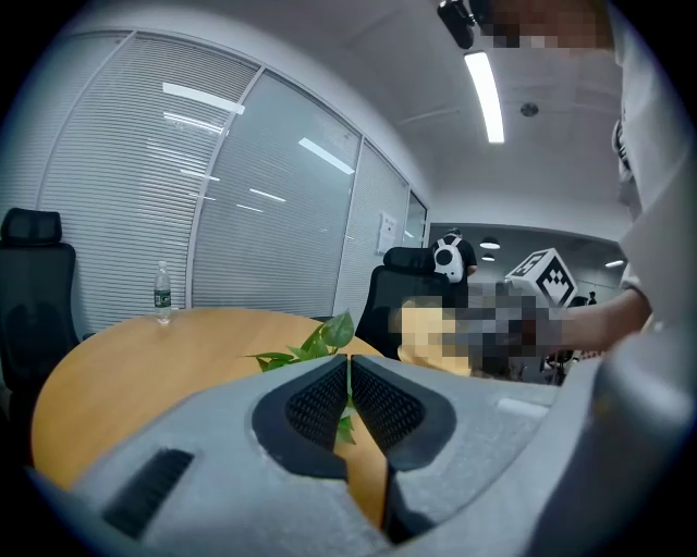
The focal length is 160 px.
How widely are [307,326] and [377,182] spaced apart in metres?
1.723

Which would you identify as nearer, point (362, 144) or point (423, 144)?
point (362, 144)

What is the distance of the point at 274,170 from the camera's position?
0.938 m

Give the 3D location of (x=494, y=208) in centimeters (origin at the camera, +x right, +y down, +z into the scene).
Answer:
(257.4, -120.2, 223.8)

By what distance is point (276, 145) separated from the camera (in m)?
0.895

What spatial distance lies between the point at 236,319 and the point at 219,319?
76mm

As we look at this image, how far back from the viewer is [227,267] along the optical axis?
836 mm

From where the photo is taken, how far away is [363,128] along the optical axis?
4.729 feet

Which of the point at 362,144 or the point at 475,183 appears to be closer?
the point at 362,144

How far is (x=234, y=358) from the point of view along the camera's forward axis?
389 millimetres

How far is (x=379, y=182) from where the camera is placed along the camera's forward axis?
175.9 centimetres

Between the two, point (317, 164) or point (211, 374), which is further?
point (317, 164)

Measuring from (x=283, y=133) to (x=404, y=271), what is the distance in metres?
1.289

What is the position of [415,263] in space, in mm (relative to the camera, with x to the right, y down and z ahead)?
(401, -74, 966)

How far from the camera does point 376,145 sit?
1.578 m

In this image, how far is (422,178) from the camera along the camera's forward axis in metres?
2.586

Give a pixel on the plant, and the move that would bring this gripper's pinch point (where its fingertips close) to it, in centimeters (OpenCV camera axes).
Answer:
[307,346], offset (-7.4, 5.8, 13.2)

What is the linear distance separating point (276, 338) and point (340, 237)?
1.080m
